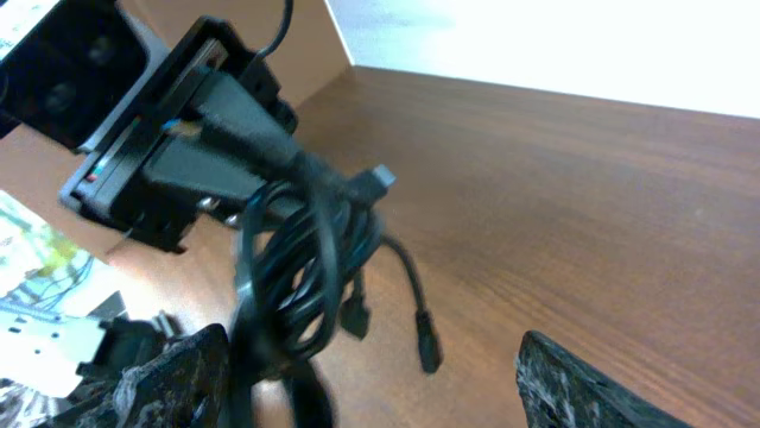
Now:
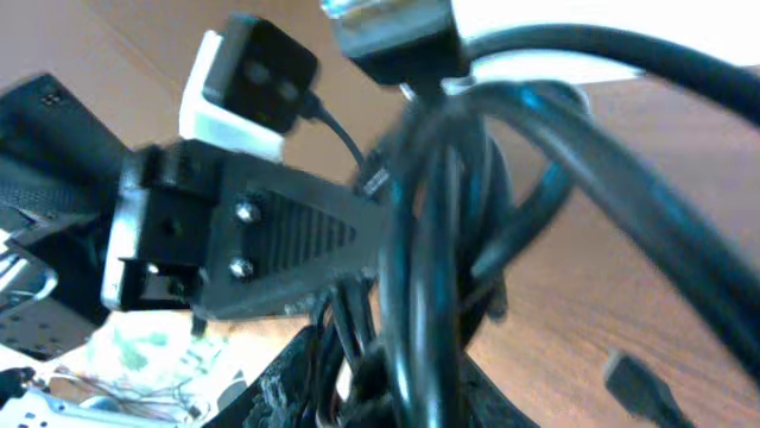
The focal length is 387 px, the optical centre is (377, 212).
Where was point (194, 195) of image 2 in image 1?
moved
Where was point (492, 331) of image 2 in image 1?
hidden
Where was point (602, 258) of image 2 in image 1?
[508, 226]
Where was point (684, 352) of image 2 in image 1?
[558, 300]
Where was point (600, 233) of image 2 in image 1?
[509, 207]
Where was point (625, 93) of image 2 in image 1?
[546, 102]
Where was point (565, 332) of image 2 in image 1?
[470, 279]
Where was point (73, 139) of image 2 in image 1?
moved
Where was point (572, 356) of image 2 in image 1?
[473, 298]
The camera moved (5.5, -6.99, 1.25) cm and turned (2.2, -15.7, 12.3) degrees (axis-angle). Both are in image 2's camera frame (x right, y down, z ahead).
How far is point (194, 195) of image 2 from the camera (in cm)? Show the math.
In image 1: it moved, so can't triangulate
Depth ≈ 14.8 cm
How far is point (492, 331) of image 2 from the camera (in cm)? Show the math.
In image 1: hidden, so can't triangulate
Depth ≈ 48.7 cm
